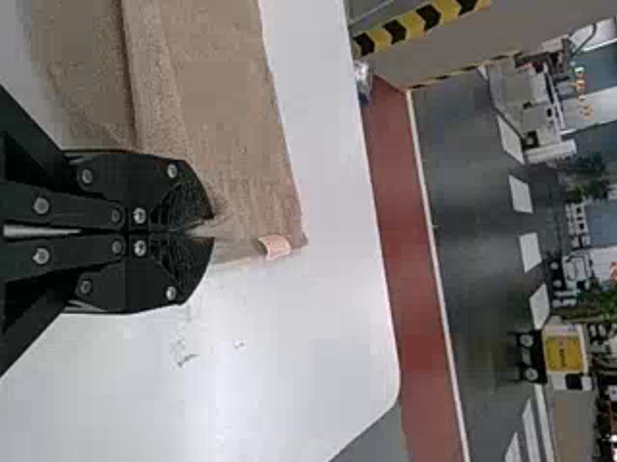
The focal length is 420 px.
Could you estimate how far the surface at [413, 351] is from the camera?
2.550 metres
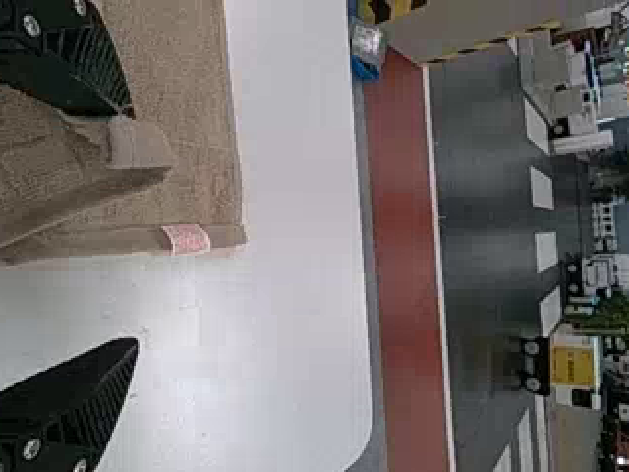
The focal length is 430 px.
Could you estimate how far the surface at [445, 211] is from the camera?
3.145 metres
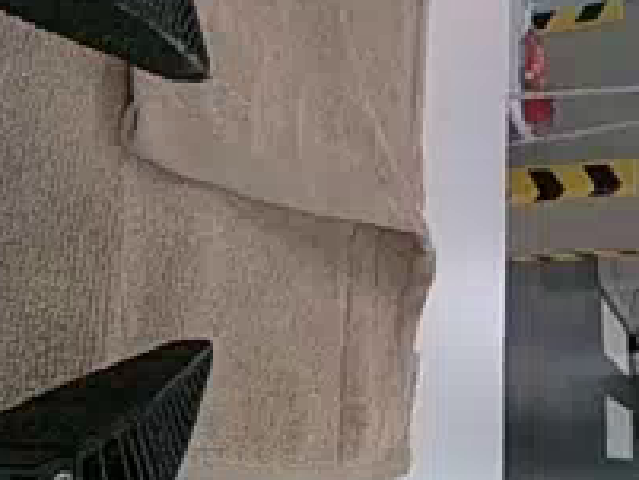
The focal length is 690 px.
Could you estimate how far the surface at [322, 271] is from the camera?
0.337 metres
